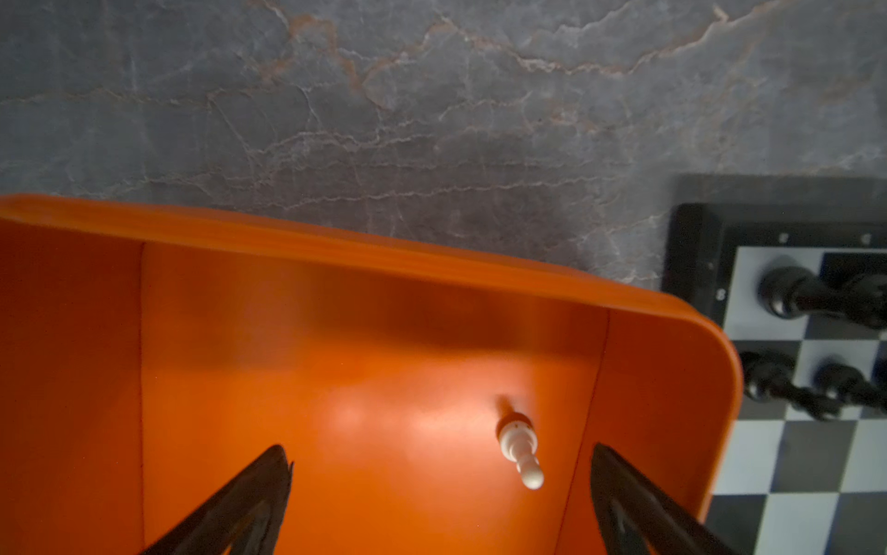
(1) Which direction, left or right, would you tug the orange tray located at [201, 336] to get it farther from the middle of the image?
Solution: left
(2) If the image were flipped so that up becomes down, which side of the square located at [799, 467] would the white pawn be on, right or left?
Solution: left
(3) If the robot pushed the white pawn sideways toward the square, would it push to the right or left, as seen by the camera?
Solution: right
